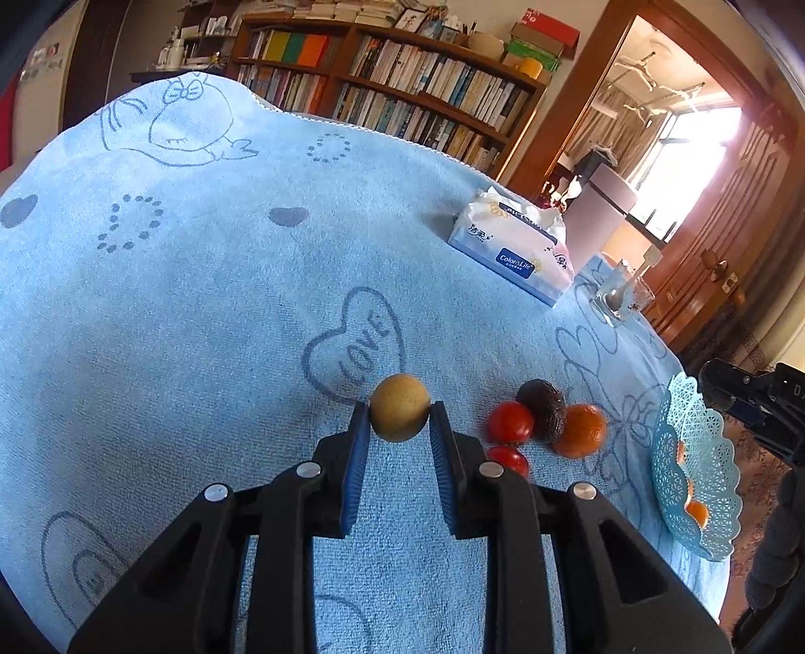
Prompt: Determine the physical width of the small yellow fruit @ (400, 408). Use centimeters. Number only.
Response: 2.3

Prompt: The orange @ (578, 430) or the small yellow fruit @ (400, 408), farther from camera?
Response: orange

